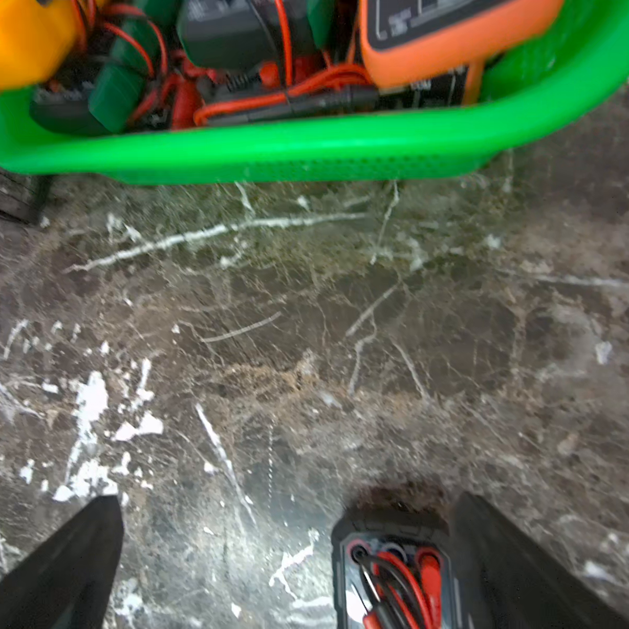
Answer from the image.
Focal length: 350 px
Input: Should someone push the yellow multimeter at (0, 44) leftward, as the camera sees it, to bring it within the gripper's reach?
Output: no
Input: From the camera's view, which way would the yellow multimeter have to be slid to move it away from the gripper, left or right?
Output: left
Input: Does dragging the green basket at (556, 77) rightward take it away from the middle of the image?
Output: yes
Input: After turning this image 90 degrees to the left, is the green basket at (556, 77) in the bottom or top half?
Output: top
